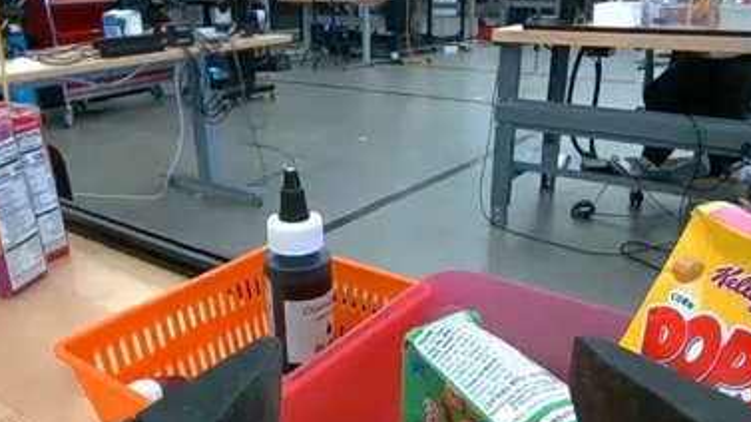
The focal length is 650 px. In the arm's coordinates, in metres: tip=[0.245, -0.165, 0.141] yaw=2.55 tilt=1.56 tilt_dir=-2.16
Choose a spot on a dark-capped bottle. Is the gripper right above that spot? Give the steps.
Dark-capped bottle: pixel (299, 289)
Spot straight below the gripper: below the image
Error right in the image ~ -0.045 m
Error up in the image ~ 0.194 m
Image right, in the arm's axes = (cos(yaw), sin(yaw)) = (cos(2.55), sin(2.55)) = (-0.830, 0.558)
Image up, in the arm's axes = (-sin(yaw), cos(yaw)) = (-0.558, -0.830)
Move = error right * image right + error up * image up = -0.045 * (-0.830, 0.558) + 0.194 * (-0.558, -0.830) = (-0.071, -0.186) m
Goal = tip + move = (0.245, -0.165) + (-0.071, -0.186) = (0.174, -0.351) m
Length of the move = sqrt((-0.071)**2 + (-0.186)**2) = 0.199 m
Lined up (within 0.02 m)? 0.199 >= 0.02, so no
